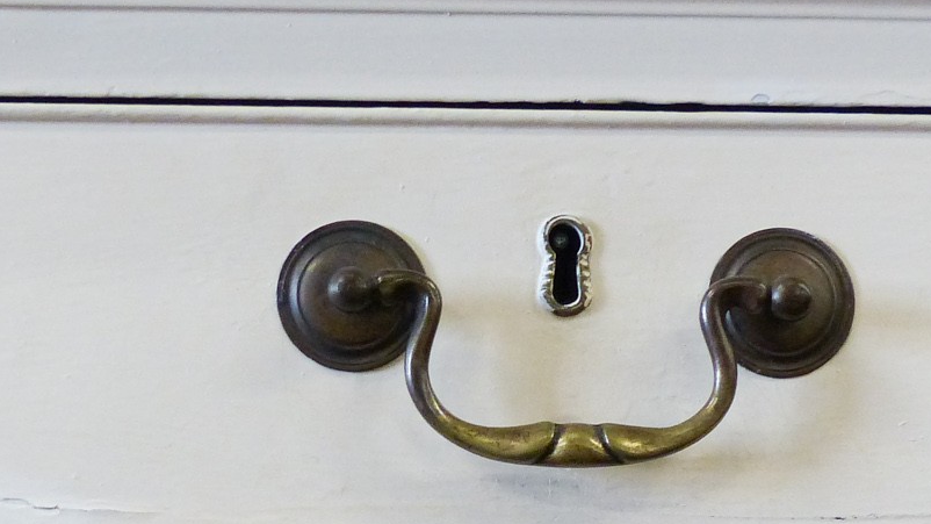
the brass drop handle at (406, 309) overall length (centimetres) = 11.9
